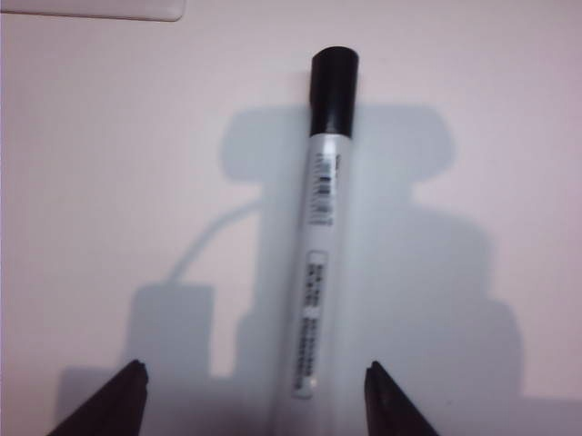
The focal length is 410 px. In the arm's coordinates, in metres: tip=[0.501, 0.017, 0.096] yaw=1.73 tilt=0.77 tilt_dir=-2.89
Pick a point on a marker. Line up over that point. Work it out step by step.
Marker: at (323, 228)
Where the gripper would land: (279, 357)
Error right in the image ≈ 0.014 m
Error up in the image ≈ 0.041 m
Image right, in the arm's axes = (cos(yaw), sin(yaw)) = (cos(1.73), sin(1.73)) = (-0.159, 0.987)
Image up, in the arm's axes = (-sin(yaw), cos(yaw)) = (-0.987, -0.159)
Move = error right * image right + error up * image up = 0.014 * (-0.159, 0.987) + 0.041 * (-0.987, -0.159) = (-0.043, 0.007) m
New position = tip + move = (0.501, 0.017) + (-0.043, 0.007) = (0.458, 0.024) m
Length of the move = sqrt((-0.043)^2 + 0.007^2) = 0.044 m
Already lined up (within 0.02 m)? 0.044 >= 0.02, so no
